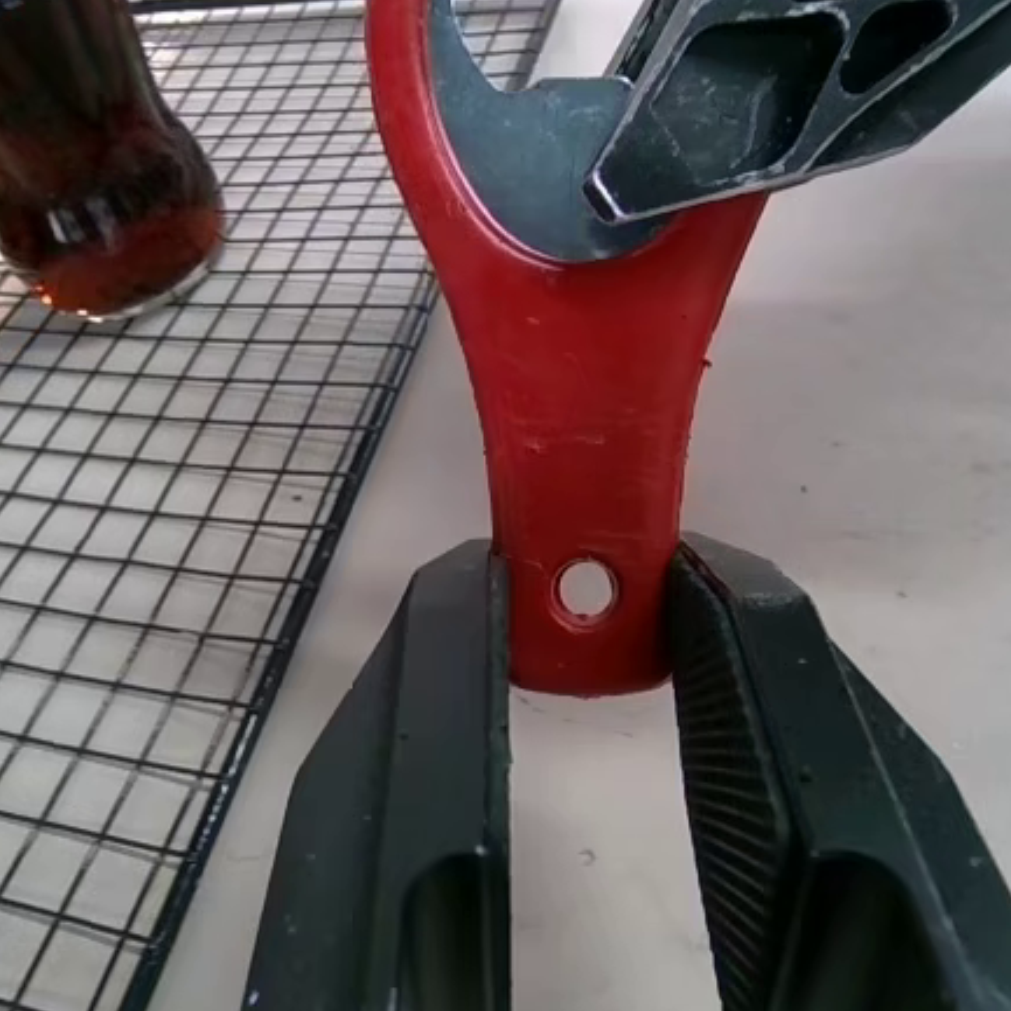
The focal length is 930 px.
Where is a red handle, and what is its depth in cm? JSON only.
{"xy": [582, 351], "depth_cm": 8.6}
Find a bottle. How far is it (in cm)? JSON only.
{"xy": [5, 40], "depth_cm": 17.9}
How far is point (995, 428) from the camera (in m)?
0.16
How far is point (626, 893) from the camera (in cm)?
12.0
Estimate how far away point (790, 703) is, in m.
0.07
